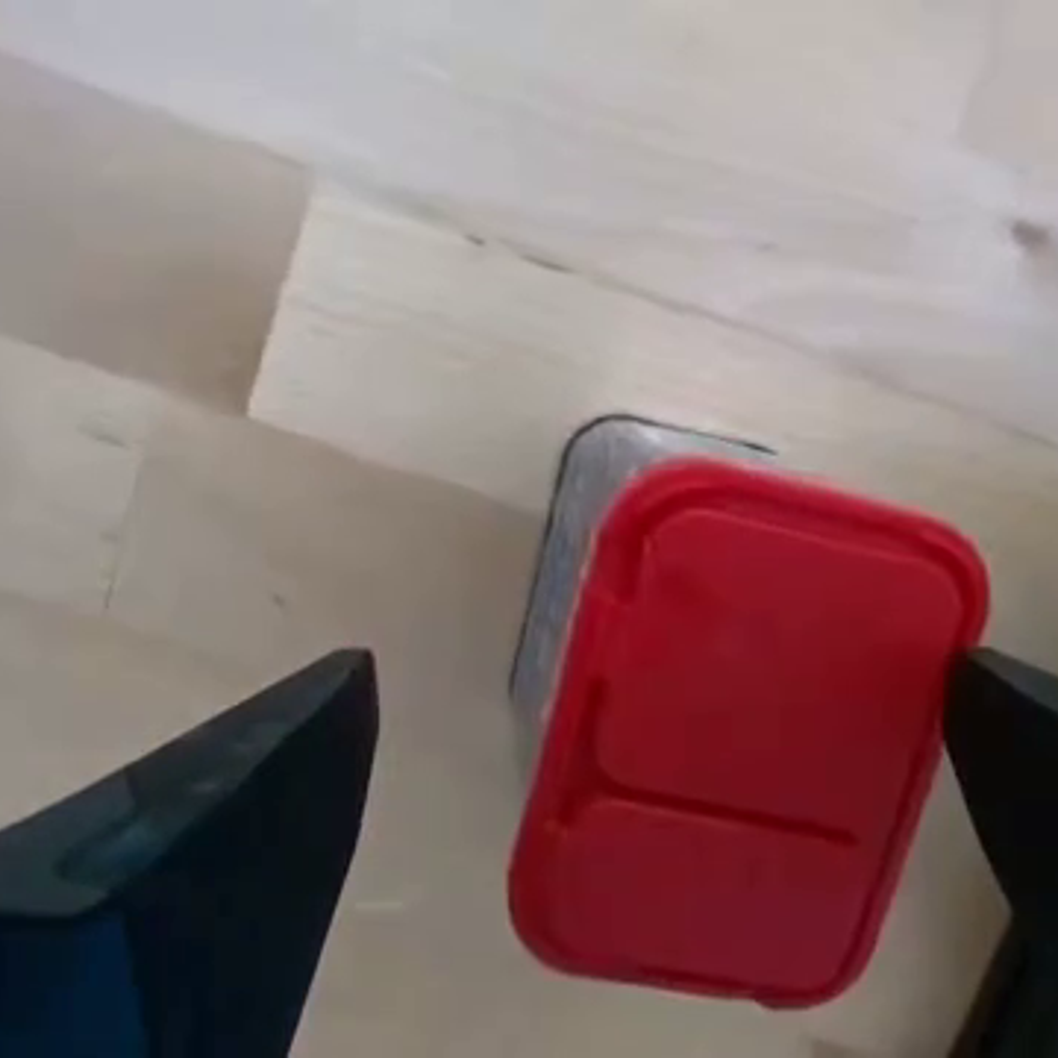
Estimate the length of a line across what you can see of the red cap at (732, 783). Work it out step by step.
Real size ≈ 6.3 cm
Edges: (675, 989), (815, 485)
Size in the image = √((815 − 675)² + (989 − 485)²) = 523 px
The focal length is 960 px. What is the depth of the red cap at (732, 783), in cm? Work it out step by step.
Depth = focal length × real size / size in the image = 960 × 6.3 / 523 = 11.6 cm
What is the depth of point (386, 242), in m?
0.18
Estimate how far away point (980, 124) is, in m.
0.18
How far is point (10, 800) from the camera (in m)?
0.20
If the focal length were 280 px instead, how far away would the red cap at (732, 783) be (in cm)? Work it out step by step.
Depth = focal length × real size / size in the image = 280 × 6.3 / 523 = 3.4 cm
